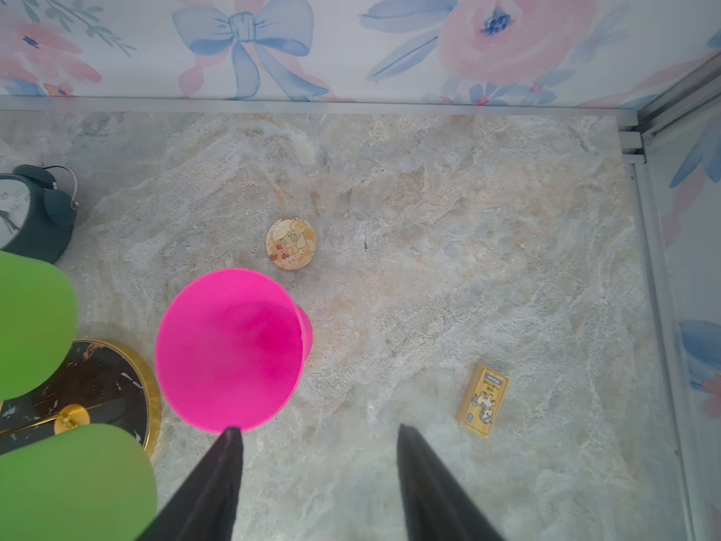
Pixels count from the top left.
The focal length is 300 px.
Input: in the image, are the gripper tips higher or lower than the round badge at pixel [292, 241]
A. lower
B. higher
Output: A
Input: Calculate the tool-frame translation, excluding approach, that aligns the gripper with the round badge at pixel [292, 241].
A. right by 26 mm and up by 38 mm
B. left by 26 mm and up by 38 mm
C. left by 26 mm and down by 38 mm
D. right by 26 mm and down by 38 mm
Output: C
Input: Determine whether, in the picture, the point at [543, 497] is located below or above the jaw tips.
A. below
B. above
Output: A
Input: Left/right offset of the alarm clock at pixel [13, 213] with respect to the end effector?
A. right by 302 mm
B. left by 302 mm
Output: B
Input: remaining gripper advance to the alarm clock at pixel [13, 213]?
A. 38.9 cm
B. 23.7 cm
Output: B
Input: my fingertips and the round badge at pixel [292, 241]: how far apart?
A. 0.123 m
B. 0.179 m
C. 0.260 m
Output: C
